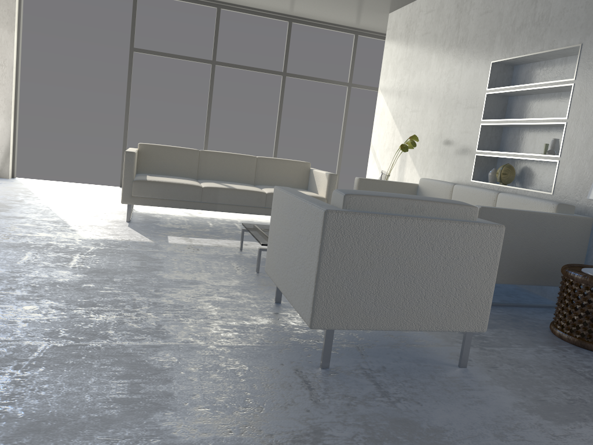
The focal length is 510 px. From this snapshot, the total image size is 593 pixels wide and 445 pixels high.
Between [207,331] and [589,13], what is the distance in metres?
3.09

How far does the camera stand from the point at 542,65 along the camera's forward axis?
394cm

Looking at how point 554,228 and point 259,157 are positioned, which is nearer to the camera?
point 554,228

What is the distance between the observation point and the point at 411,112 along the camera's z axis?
5.45 m

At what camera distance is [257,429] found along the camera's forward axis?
145cm

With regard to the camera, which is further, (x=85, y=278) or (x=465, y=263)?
(x=85, y=278)

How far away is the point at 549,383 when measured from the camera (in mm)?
2025

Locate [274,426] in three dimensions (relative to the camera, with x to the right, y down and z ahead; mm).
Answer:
(-62, 585, 1475)

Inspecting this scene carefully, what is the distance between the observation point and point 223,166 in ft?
16.5

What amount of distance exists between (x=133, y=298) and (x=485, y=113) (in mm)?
3227

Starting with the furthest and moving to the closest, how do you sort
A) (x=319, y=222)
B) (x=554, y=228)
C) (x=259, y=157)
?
(x=259, y=157) → (x=554, y=228) → (x=319, y=222)

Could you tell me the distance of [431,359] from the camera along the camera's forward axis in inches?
83.5

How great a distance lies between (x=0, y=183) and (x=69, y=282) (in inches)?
151

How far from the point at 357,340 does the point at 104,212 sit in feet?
10.5

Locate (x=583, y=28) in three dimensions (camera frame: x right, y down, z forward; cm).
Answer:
(185, -126, 332)

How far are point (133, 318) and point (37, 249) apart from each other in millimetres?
1299

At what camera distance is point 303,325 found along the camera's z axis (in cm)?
233

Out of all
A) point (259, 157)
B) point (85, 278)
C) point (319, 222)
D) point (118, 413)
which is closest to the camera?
point (118, 413)

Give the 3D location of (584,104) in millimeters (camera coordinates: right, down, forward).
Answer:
(1829, -753, 3266)

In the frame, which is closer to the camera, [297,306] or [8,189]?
[297,306]

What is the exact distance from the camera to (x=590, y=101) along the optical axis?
3.22m

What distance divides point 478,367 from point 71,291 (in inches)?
72.7

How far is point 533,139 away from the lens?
3976 millimetres
